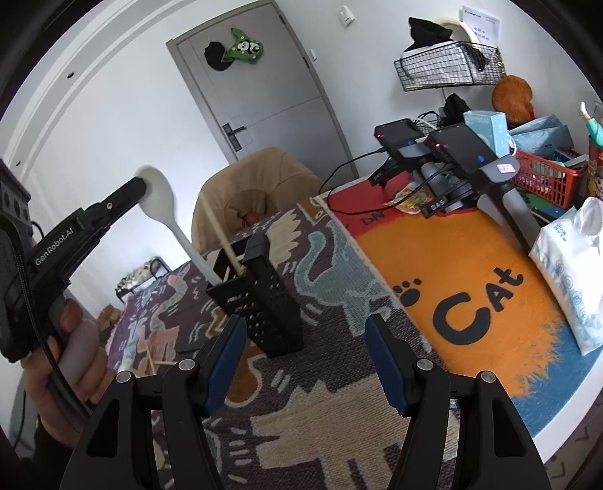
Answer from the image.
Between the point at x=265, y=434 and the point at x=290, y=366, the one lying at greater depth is the point at x=290, y=366.
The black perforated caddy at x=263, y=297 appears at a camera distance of 19.8 centimetres.
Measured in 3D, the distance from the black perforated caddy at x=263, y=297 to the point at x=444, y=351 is 17.5 centimetres.
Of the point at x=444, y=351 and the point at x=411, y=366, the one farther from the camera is the point at x=444, y=351.
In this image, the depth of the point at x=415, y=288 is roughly 24.7 centimetres.
